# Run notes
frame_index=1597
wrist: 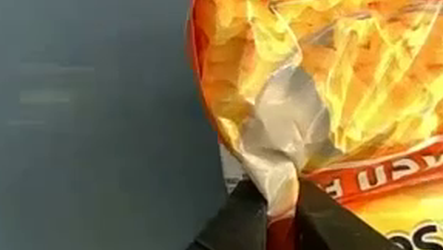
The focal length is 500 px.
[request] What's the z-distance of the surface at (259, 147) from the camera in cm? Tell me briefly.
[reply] It's roughly 9.5 cm from the lens.
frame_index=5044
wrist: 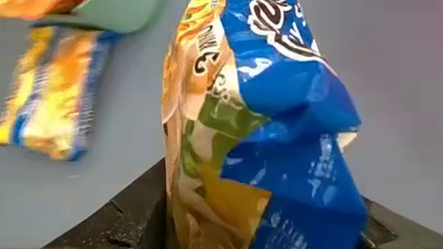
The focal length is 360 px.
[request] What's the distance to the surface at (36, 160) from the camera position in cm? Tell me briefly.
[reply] About 35.9 cm from the camera.
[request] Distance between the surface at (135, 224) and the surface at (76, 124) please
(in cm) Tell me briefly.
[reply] Somewhere around 27.5 cm.
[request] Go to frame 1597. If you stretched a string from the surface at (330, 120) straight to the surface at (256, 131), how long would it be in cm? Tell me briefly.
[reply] 1.5 cm or so.
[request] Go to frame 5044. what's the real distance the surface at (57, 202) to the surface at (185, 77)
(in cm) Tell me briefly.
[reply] Around 31.2 cm, point to point.
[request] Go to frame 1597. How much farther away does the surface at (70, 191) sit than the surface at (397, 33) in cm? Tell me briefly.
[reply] It's 3.5 cm farther away.
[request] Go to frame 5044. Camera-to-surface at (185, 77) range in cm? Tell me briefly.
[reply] Approximately 7.0 cm.
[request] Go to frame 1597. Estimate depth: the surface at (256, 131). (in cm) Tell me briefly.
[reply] Looks like 9.4 cm.
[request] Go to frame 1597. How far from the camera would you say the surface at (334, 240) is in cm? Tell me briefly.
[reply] Around 7.7 cm.
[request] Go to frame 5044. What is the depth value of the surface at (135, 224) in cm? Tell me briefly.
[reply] Depth: 6.7 cm.
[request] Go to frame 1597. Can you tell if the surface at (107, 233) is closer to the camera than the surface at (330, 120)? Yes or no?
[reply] No.
